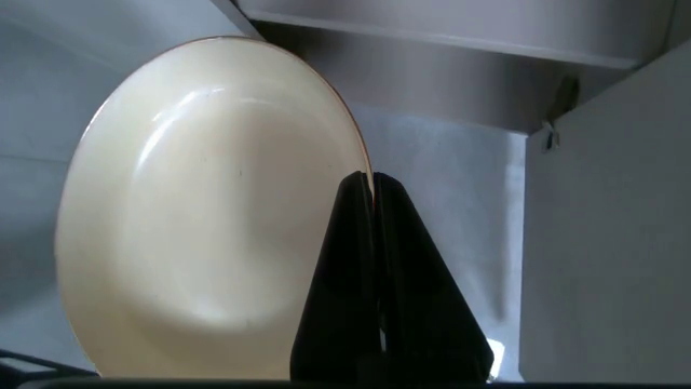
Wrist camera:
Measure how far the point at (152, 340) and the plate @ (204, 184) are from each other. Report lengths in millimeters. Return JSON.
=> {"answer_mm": 73}
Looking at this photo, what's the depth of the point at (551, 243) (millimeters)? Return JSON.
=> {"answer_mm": 452}
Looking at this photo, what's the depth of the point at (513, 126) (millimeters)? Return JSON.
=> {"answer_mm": 564}
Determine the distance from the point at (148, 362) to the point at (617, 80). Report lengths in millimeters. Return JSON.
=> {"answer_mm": 424}
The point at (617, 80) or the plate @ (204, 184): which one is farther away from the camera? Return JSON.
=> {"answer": "point at (617, 80)"}
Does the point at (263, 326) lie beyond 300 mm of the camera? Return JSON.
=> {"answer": false}
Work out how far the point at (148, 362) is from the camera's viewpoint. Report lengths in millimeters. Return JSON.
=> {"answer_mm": 148}
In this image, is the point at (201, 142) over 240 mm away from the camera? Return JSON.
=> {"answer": false}
